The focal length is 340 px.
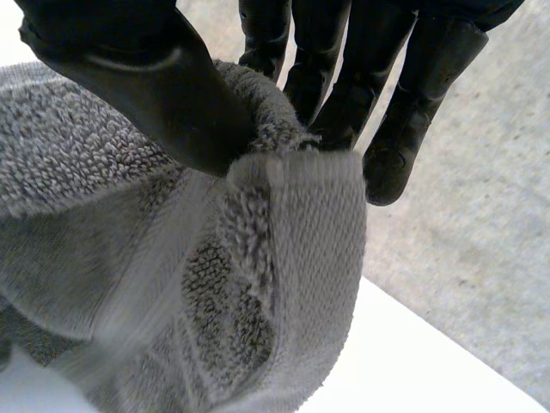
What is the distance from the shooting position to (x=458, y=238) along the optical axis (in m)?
0.622

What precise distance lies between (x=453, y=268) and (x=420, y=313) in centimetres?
11.3

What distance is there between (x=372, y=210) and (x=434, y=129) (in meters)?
0.192

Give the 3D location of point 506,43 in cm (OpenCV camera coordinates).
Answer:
(39.2, -26.7, 55.9)

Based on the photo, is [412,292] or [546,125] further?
[412,292]

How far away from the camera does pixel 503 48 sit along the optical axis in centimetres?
56.2

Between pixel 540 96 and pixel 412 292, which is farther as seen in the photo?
pixel 412 292

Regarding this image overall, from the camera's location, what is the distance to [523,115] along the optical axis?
557 mm

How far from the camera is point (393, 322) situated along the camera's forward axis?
0.607 m

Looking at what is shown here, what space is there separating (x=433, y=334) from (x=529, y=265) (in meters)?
0.204

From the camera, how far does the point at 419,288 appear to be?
0.663m

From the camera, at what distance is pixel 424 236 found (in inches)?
25.61

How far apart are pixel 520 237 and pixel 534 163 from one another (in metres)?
0.127

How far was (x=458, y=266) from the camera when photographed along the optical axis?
0.627m

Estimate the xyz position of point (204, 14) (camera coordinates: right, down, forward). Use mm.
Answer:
(-171, -478, 848)

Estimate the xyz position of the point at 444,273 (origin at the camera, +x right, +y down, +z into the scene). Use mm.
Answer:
(328, 132, 639)

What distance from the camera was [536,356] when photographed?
581 millimetres

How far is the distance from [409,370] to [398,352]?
3.3 cm

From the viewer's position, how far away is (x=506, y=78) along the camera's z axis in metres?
0.564

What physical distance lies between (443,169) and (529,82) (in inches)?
7.33
